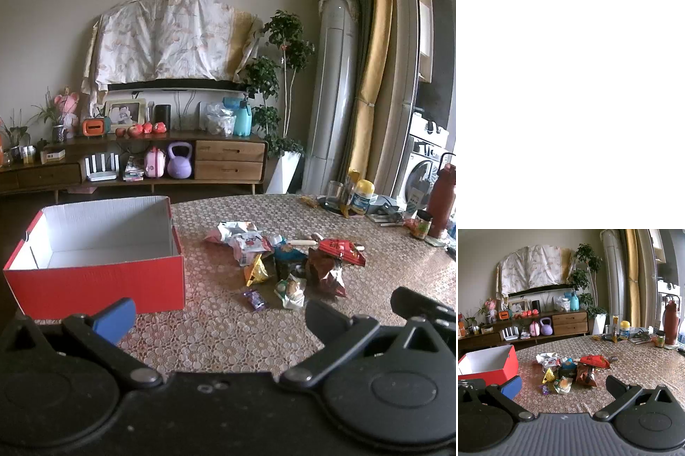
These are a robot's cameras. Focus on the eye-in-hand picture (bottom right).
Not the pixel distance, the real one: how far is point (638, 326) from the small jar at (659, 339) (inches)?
about 52 in
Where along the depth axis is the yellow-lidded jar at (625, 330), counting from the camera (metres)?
about 0.74 m
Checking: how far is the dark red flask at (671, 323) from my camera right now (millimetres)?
about 610 mm
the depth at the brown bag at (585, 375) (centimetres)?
about 42 cm
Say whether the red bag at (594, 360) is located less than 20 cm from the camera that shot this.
no
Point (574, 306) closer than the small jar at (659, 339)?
no
